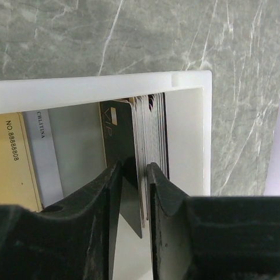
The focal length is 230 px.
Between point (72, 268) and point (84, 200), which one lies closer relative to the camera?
point (72, 268)

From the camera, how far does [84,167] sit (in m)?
0.16

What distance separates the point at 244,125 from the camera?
35.1cm

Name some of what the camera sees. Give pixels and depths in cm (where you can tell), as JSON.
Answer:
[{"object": "dark card", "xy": [118, 128], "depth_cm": 14.2}, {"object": "white box", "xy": [98, 88]}]

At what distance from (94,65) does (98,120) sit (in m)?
0.05

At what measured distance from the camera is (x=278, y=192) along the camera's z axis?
48.2cm

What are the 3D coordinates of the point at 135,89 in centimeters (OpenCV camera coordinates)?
(-0.2, -2.7, 12.2)

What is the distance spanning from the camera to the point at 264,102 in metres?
0.39

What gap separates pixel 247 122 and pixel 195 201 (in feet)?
1.19

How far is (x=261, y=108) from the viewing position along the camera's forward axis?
0.38 meters

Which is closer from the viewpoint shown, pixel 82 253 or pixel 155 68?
pixel 82 253

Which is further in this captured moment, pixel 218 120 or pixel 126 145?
pixel 218 120

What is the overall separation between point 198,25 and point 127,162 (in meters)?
0.19

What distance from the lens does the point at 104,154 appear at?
0.17m

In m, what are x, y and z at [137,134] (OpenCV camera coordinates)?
(-0.001, -0.003, 0.129)

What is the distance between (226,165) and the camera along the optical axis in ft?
1.10

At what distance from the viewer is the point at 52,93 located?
100mm

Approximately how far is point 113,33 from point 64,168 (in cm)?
11.2
